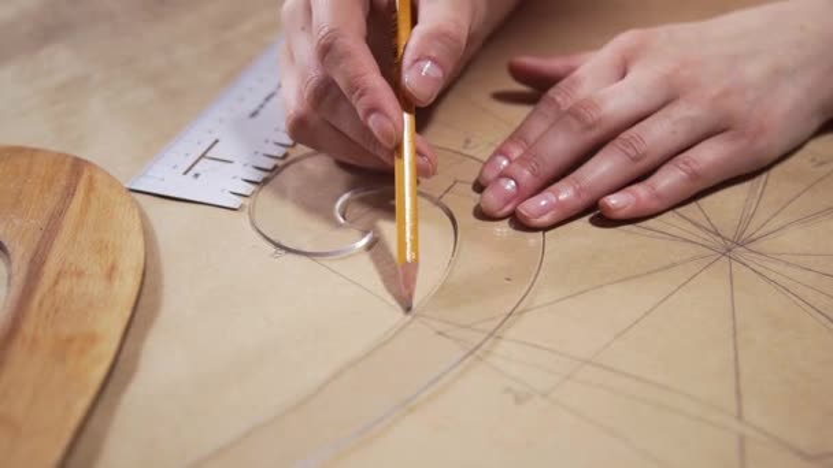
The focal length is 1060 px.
1. i need the depth for the sharpened pencil tip
a. 37.7 centimetres
b. 17.9 centimetres
a. 37.7 centimetres
